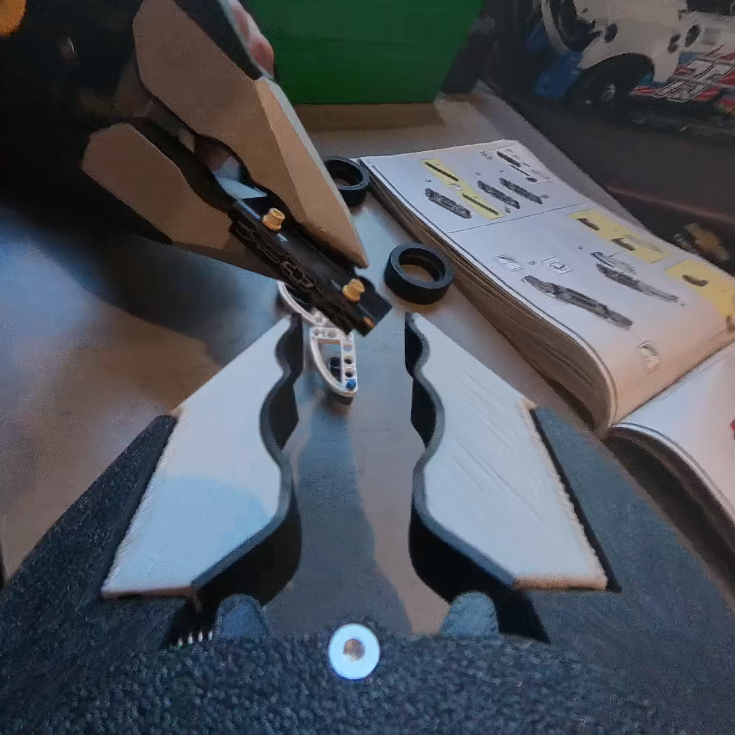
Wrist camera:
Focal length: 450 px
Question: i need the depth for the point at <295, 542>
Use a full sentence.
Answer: From the viewpoint of this photo, the point at <295, 542> is 7.8 centimeters away.

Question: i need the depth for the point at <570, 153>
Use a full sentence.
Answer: From the viewpoint of this photo, the point at <570, 153> is 45.7 centimeters away.

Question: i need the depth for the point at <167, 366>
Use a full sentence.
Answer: From the viewpoint of this photo, the point at <167, 366> is 21.1 centimeters away.

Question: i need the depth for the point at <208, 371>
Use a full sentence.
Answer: From the viewpoint of this photo, the point at <208, 371> is 21.5 centimeters away.

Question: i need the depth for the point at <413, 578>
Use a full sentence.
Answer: From the viewpoint of this photo, the point at <413, 578> is 18.4 centimeters away.

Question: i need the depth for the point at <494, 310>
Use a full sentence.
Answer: From the viewpoint of this photo, the point at <494, 310> is 28.1 centimeters away.

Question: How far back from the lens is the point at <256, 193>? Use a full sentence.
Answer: The camera sees the point at <256, 193> at a depth of 19.0 centimeters.

